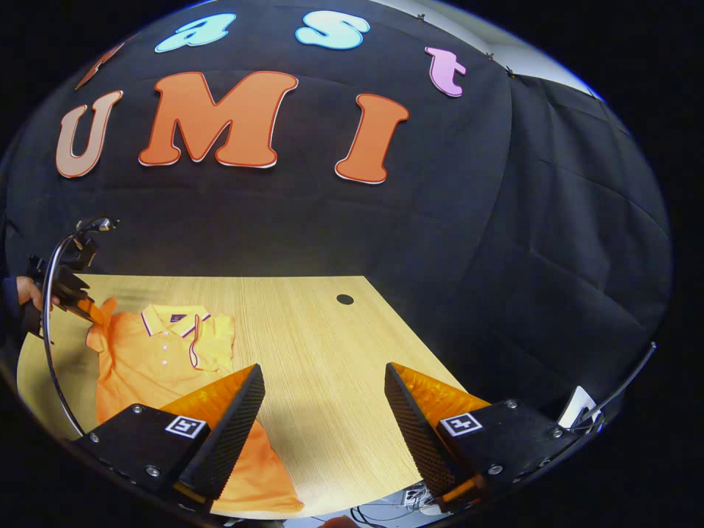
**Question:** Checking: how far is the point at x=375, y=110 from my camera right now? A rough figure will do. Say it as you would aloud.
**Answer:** Nineteen inches.

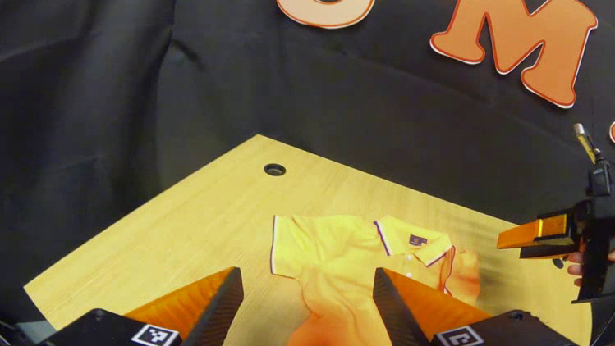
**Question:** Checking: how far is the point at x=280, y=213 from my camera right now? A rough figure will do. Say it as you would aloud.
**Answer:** Twenty-one inches.

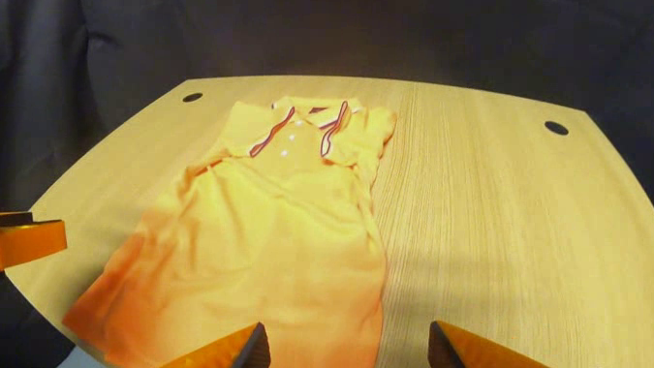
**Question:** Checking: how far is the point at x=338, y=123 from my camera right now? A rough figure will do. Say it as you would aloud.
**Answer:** Nineteen inches.

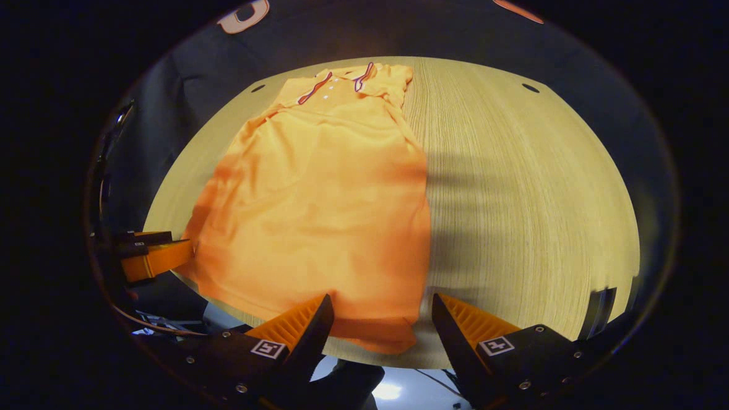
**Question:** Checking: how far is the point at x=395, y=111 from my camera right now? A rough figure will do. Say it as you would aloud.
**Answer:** Nine inches.

